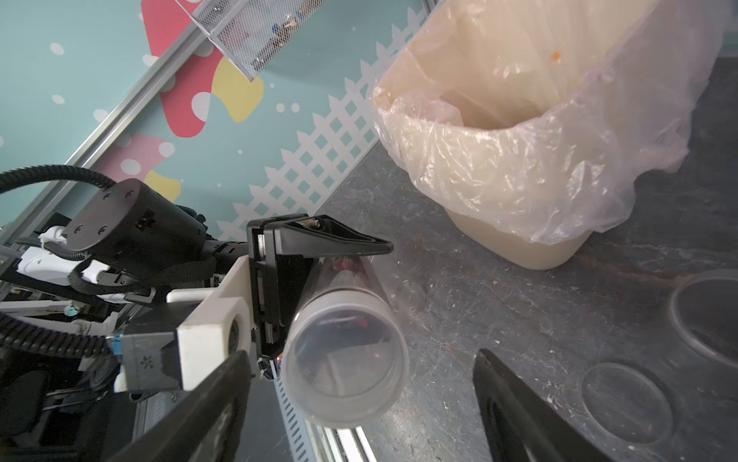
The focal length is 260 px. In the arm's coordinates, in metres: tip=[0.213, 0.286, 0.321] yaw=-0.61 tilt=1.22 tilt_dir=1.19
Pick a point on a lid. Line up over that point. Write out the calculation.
Lid: pixel (345, 359)
Spot straight below the gripper: (389, 381)
Error right in the image ≈ -0.015 m
Error up in the image ≈ 0.007 m
Image right, in the arm's axes = (cos(yaw), sin(yaw)) = (cos(-0.61), sin(-0.61)) = (0.820, -0.573)
Image up, in the arm's axes = (-sin(yaw), cos(yaw)) = (0.573, 0.820)
Move = error right · image right + error up · image up = -0.015 · (0.820, -0.573) + 0.007 · (0.573, 0.820) = (-0.008, 0.014) m
Goal = tip + move = (0.213, 0.286) + (-0.008, 0.014) = (0.205, 0.300) m
Length of the move = √((-0.008)² + 0.014²) = 0.016 m
Lined up to begin with (within 0.02 m)? 0.016 < 0.02, so yes
